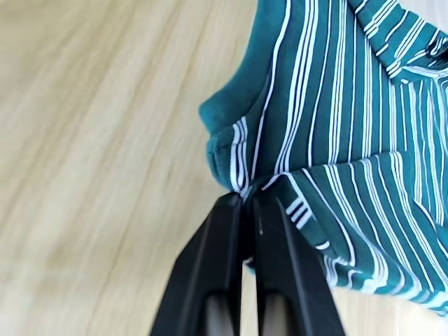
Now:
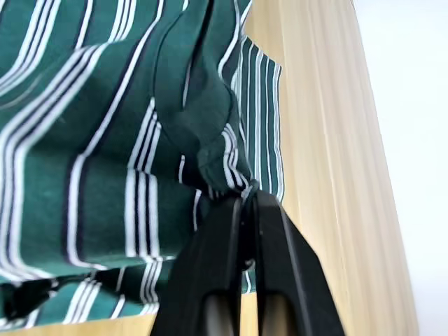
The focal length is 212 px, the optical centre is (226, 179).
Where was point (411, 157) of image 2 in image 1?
out of view
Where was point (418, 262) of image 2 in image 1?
out of view
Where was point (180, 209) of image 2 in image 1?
moved
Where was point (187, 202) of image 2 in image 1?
moved
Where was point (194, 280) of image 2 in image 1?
on the gripper
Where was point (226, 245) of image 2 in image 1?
on the gripper
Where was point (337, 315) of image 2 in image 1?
on the gripper
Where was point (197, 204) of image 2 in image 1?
moved
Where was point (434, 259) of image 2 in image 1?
out of view
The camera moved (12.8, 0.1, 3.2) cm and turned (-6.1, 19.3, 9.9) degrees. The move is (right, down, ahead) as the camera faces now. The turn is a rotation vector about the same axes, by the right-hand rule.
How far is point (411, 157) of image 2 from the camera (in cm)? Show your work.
Match in image 1: out of view, so can't triangulate
Depth by eye ≈ 60.3 cm
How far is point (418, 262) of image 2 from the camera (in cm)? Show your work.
Match in image 1: out of view, so can't triangulate
Depth by eye ≈ 56.2 cm
